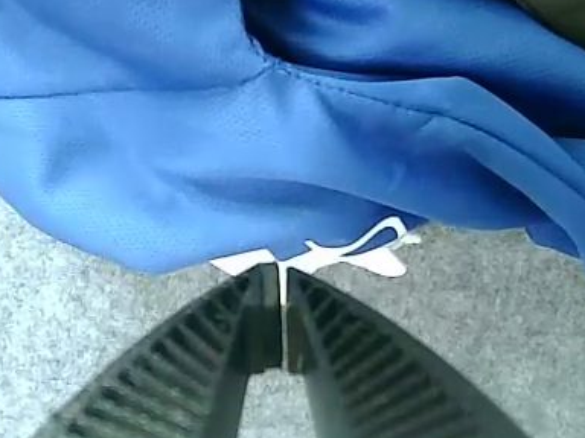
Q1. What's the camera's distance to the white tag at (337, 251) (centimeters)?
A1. 19.1 centimeters

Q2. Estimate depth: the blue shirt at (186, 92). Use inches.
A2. 6.5 inches

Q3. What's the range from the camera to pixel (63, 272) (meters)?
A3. 0.294 meters

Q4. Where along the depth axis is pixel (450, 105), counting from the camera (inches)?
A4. 6.3 inches

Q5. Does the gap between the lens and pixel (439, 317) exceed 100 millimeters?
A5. yes

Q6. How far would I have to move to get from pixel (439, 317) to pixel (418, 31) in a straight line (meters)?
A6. 0.132 meters

